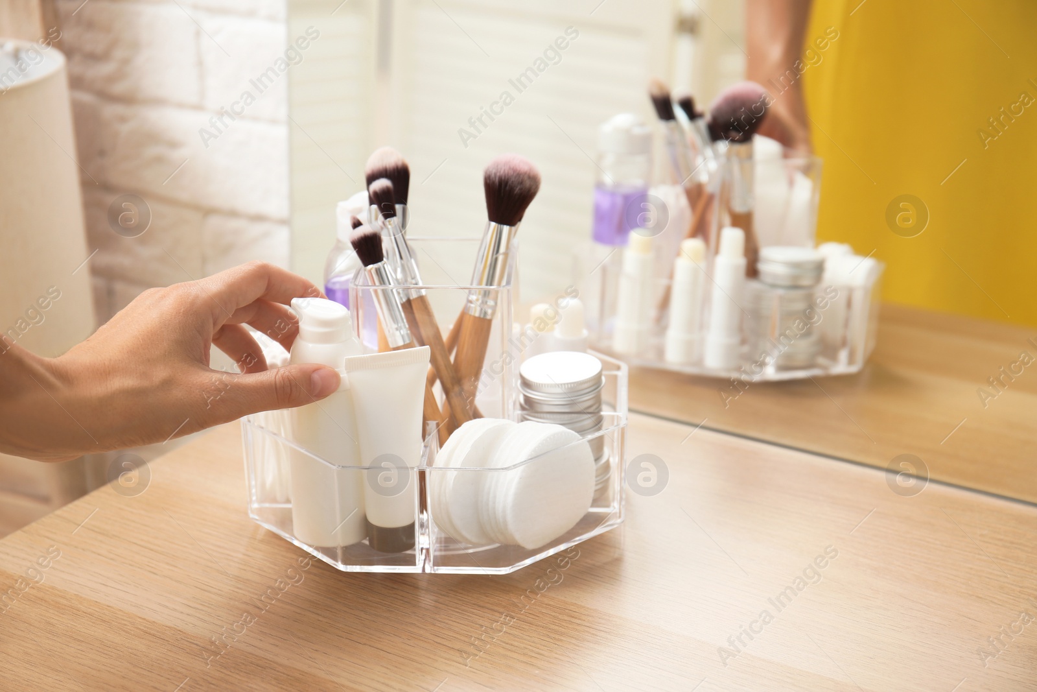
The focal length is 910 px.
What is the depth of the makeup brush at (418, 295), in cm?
50.5
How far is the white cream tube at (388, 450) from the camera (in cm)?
47.1
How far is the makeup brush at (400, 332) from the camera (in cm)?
48.9
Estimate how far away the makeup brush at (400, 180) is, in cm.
52.6
